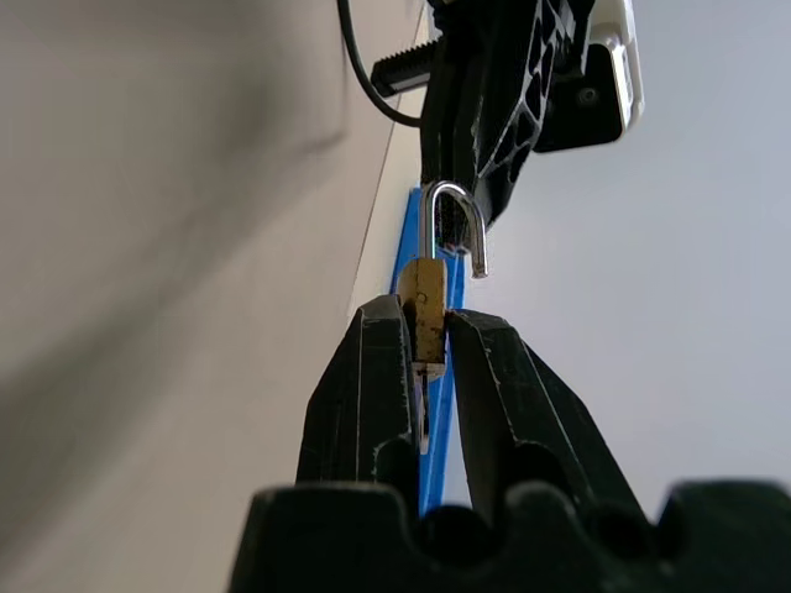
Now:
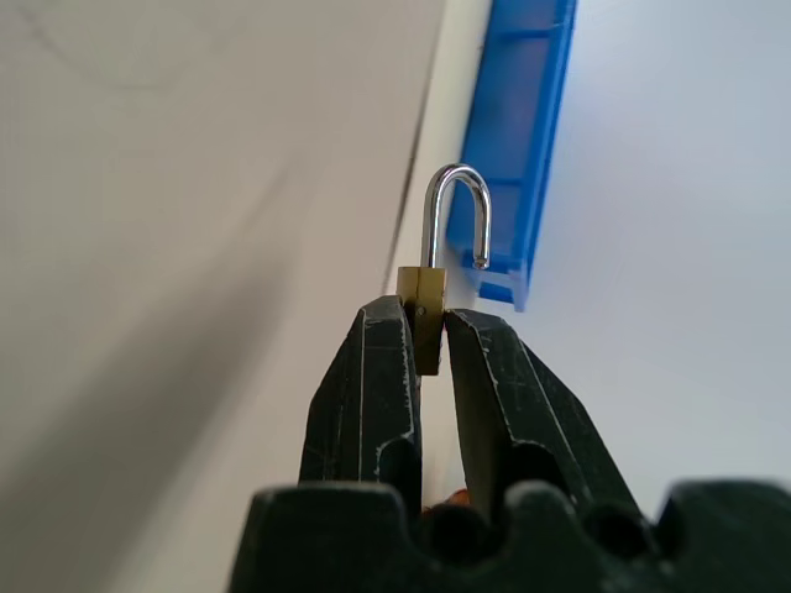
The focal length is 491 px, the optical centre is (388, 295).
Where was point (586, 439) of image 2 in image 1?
on the gripper
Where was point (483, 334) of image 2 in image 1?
on the gripper
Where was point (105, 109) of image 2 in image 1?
out of view
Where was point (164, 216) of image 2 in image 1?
out of view
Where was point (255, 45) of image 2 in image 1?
[142, 451]
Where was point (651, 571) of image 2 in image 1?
on the gripper
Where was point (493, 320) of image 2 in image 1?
on the gripper
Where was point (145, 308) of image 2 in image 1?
out of view
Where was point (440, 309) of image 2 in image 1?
on the gripper
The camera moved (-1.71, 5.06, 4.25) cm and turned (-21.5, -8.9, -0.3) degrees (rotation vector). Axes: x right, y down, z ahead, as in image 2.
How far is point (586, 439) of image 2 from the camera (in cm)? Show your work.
In image 1: it moves with the camera, so can't triangulate
Depth by eye ≈ 6.4 cm
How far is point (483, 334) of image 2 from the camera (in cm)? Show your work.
In image 1: it moves with the camera, so can't triangulate
Depth by eye ≈ 7.8 cm
